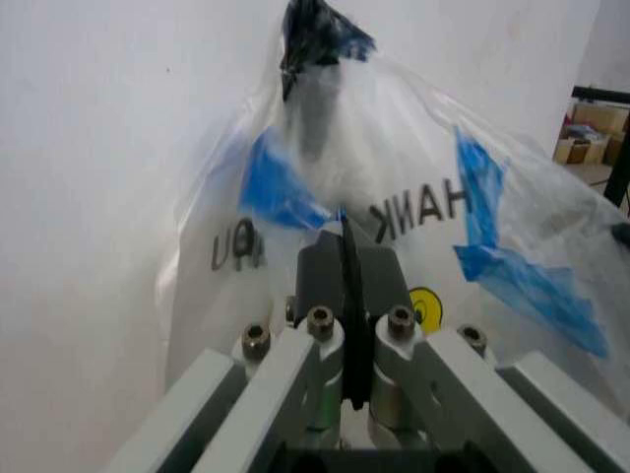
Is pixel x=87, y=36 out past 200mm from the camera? yes
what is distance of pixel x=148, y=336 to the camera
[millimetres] 337mm
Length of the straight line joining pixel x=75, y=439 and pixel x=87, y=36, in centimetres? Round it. 30cm
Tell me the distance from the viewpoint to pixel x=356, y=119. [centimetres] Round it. 34cm
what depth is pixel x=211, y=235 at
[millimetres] 299mm
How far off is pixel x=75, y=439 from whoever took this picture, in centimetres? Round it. 33cm
